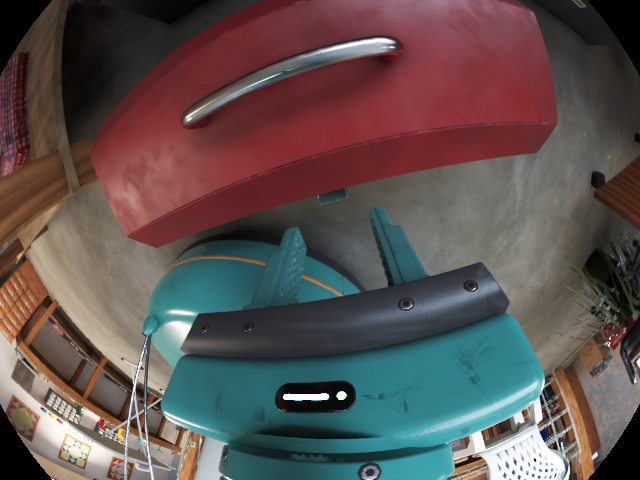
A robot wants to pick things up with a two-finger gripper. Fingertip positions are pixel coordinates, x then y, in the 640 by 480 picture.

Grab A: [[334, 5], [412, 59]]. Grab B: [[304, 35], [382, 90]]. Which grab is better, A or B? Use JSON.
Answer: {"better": "B", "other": "slips"}

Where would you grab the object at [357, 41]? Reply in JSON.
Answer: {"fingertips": [[278, 54], [295, 102]]}

